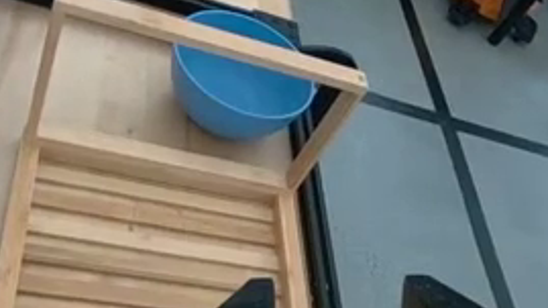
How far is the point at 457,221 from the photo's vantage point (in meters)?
2.12

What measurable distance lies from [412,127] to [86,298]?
1.98 meters

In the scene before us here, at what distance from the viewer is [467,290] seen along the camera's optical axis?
1924 millimetres

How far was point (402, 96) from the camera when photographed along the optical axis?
8.040ft

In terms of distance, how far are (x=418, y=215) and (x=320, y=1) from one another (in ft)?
3.43

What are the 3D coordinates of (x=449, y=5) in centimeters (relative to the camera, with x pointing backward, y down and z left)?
(-313.3, -69.6, -82.6)

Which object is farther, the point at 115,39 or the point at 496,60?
the point at 496,60

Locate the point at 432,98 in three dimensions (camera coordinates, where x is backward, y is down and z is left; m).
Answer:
(-2.531, -0.208, -0.608)

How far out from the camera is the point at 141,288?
0.52 metres

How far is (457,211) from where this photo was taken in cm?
214.8

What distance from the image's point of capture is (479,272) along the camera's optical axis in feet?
6.57

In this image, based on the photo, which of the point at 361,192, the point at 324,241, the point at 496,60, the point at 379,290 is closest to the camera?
the point at 324,241

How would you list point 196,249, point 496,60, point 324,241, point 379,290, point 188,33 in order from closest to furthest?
1. point 188,33
2. point 196,249
3. point 324,241
4. point 379,290
5. point 496,60

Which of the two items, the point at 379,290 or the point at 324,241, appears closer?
the point at 324,241

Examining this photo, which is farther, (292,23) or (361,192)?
(361,192)

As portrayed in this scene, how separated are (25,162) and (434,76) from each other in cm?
228.8

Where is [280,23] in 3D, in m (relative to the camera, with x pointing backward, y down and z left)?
(-0.821, -0.160, -0.008)

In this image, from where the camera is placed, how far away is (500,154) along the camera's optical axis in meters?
2.47

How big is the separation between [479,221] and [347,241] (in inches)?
22.20

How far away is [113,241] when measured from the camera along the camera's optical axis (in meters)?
0.54

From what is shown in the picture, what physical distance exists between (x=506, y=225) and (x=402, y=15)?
1096 mm

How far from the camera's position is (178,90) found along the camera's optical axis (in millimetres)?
639

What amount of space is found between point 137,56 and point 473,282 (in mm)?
1544
